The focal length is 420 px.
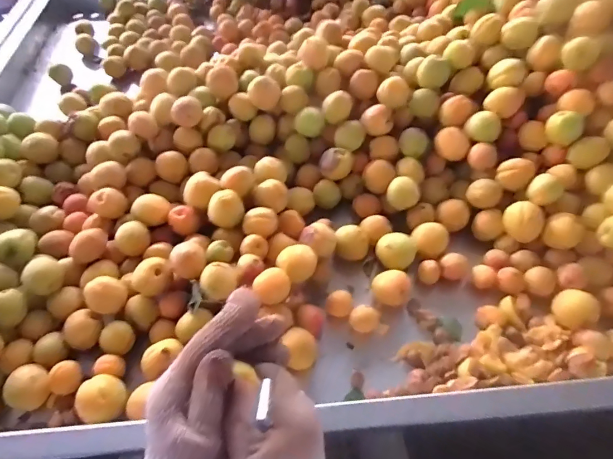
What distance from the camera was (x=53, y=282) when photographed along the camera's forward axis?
19.26 inches

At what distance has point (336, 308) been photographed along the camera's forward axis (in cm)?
51.1

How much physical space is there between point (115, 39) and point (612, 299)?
979 millimetres

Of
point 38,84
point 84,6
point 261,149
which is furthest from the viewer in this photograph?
point 84,6

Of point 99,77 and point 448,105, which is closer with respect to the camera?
point 448,105

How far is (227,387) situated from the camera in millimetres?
291

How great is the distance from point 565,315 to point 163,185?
0.55m

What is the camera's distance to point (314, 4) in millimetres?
1002

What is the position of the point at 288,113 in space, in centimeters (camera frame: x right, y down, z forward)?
(-2.8, -18.0, 65.5)

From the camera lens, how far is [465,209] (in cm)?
58.4

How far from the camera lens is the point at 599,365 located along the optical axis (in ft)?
1.51

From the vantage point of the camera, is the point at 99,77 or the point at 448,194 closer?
the point at 448,194

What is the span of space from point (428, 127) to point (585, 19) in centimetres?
24.7

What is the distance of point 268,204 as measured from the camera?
0.56m

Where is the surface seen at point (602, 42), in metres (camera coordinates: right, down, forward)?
(0.394, -0.249, 0.564)

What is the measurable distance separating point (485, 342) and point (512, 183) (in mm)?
217

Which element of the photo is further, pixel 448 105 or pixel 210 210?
pixel 448 105

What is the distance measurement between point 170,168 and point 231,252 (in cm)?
16.6

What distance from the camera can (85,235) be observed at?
0.52 m

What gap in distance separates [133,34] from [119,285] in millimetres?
621

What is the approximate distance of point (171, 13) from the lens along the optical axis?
93.8 cm

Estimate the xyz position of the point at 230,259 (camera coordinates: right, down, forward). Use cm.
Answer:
(-9.6, 3.8, 53.8)

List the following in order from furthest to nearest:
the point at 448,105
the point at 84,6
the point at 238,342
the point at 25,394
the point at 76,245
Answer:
the point at 84,6 > the point at 448,105 > the point at 76,245 > the point at 25,394 > the point at 238,342
